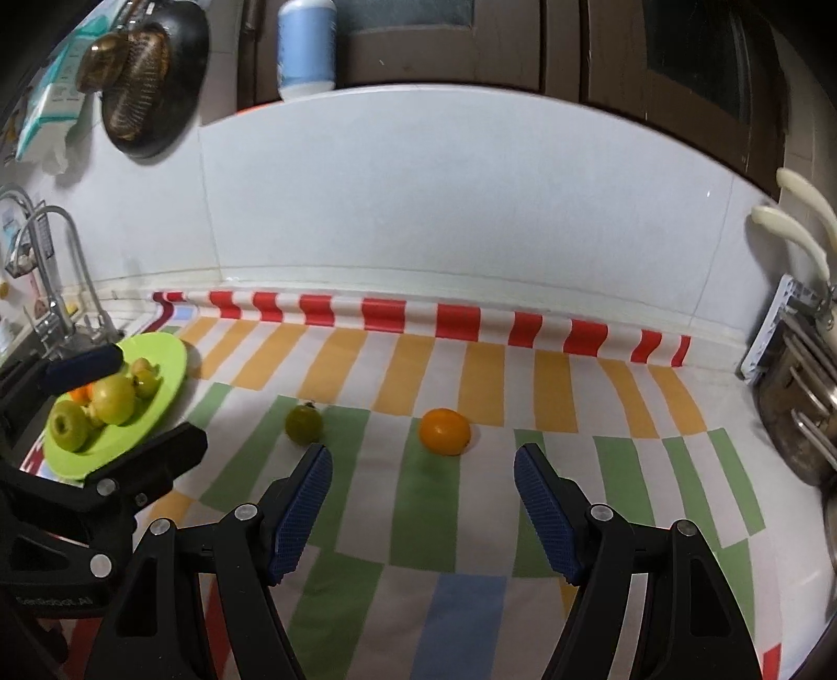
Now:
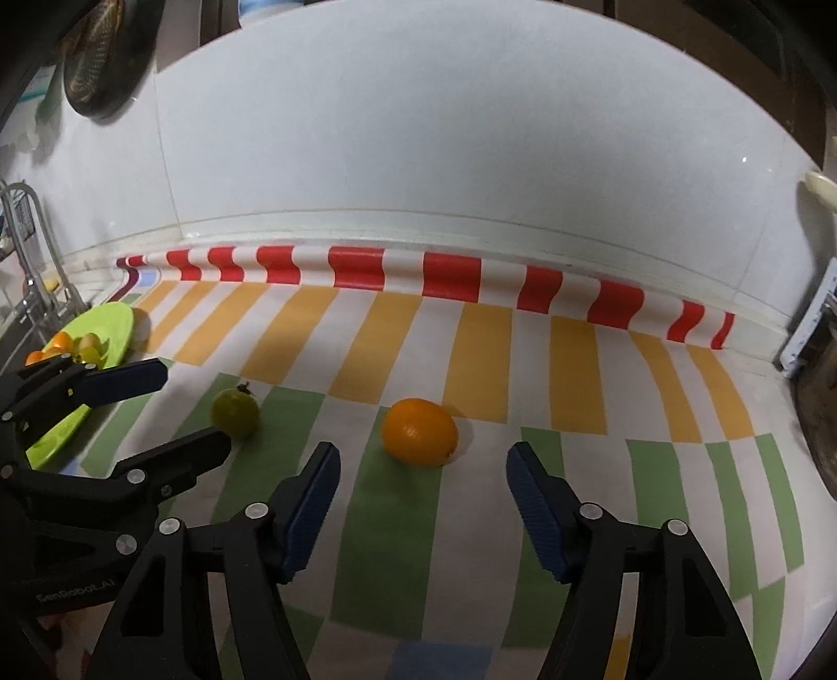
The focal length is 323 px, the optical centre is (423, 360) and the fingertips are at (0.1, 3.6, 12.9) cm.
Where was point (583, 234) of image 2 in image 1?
[558, 285]
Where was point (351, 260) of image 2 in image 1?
[379, 309]
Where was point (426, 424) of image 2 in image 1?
[450, 425]
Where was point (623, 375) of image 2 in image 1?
[592, 390]
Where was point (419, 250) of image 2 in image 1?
[433, 302]
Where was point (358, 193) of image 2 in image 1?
[384, 255]
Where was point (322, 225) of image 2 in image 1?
[353, 279]
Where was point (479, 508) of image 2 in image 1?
[489, 482]
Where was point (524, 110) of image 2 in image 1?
[513, 191]
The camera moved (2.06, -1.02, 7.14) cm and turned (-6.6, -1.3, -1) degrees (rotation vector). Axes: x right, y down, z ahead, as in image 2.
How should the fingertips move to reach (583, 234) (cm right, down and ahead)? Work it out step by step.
Same point in image 1: (558, 285)
Lens distortion: too large to triangulate
Depth: about 21.5 cm
Right of the camera: about 12.4 cm
Down from the camera: about -9.7 cm
Offset = (right, down, depth) - fingertips = (12.4, -9.7, 21.5) - (0.1, 3.6, 12.9) = (12.3, -13.3, 8.6) cm
Between the fingers? no
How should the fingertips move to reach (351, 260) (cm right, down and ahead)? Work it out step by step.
Same point in image 1: (379, 309)
Lens distortion: too large to triangulate
Depth: about 23.7 cm
Right of the camera: about -5.6 cm
Down from the camera: about -7.7 cm
Offset = (right, down, depth) - fingertips = (-5.6, -7.7, 23.7) - (0.1, 3.6, 12.9) = (-5.7, -11.3, 10.8) cm
Between the fingers? no
